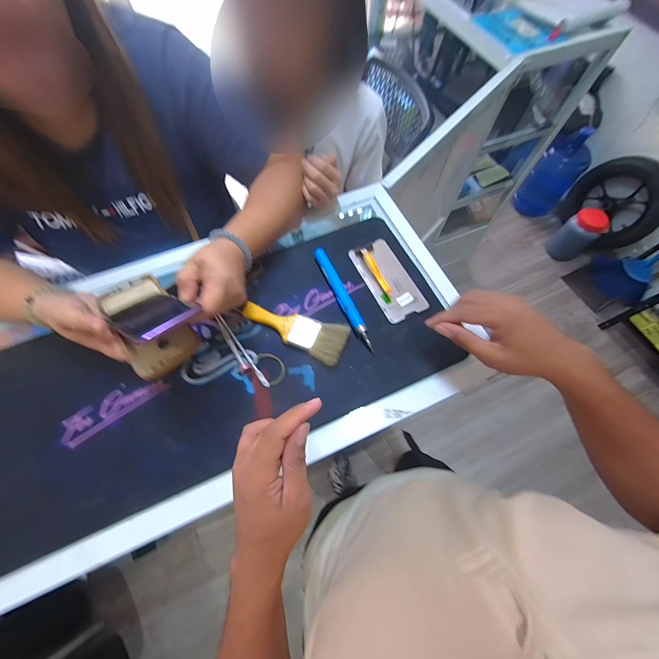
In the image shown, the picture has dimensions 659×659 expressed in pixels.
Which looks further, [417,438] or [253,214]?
[417,438]

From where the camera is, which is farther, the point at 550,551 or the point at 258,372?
the point at 258,372

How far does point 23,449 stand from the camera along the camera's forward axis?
39.1 centimetres

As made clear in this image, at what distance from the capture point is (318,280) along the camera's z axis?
0.47m

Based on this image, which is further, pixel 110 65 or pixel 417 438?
pixel 417 438

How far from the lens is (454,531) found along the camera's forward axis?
0.792 feet

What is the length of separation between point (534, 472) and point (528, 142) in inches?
61.58

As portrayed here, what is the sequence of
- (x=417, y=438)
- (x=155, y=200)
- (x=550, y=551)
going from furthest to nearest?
(x=417, y=438)
(x=155, y=200)
(x=550, y=551)

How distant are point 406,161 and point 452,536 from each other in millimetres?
618

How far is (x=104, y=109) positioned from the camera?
398 millimetres

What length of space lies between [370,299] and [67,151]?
0.48 metres

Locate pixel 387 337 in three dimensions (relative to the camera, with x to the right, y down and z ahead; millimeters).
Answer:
(87, 11, 437)

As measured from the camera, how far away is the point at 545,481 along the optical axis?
1242 millimetres

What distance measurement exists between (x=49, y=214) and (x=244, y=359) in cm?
38.7

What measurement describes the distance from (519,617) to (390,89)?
1.44m

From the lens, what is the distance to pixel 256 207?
0.43m

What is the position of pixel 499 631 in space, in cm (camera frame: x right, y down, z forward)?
(9.3, 16.6, 15.9)

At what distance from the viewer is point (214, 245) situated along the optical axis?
36.0 centimetres

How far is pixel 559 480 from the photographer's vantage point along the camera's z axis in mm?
1217

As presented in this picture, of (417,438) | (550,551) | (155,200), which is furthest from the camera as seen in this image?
(417,438)

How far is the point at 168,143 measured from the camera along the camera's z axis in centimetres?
45.2

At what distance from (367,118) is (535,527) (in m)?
0.61

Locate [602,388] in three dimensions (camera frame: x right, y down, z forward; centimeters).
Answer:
(27.9, 6.1, 29.5)
